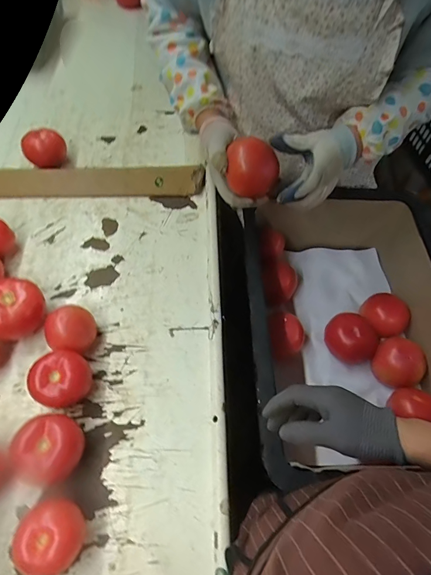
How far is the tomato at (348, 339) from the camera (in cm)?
64.7
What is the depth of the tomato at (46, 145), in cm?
70.8
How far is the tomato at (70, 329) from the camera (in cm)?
51.6
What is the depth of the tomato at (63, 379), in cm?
48.5
